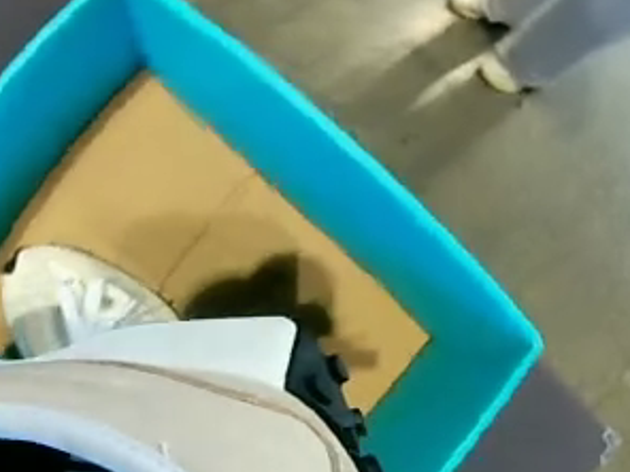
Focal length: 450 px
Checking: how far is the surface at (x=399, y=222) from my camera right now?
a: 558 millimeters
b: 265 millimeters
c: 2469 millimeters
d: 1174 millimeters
b
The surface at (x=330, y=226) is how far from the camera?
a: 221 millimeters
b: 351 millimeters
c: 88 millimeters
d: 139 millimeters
b
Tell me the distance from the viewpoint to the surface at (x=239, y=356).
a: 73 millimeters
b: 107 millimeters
b
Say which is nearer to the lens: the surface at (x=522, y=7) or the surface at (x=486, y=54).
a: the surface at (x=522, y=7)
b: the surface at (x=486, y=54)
a
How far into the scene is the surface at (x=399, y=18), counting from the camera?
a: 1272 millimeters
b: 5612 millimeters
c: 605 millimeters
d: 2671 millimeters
a
